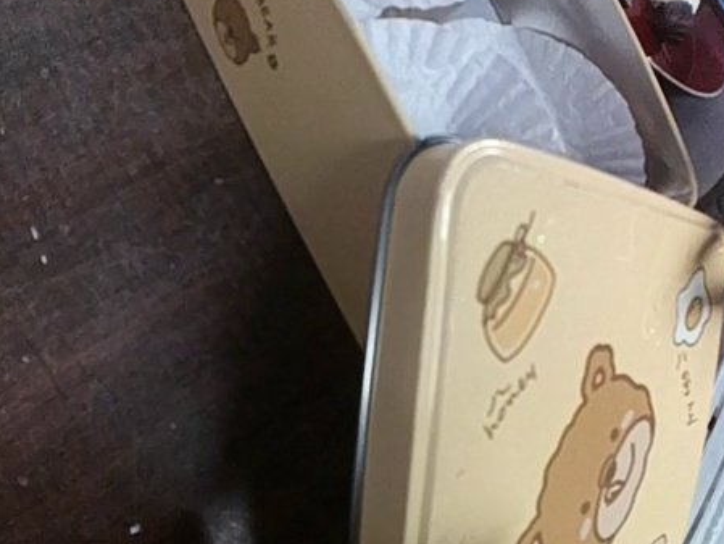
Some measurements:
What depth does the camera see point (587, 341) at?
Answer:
10.2 centimetres
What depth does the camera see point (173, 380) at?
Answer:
11.0 centimetres
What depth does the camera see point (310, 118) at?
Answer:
11.2 centimetres
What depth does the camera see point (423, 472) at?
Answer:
8.1 centimetres
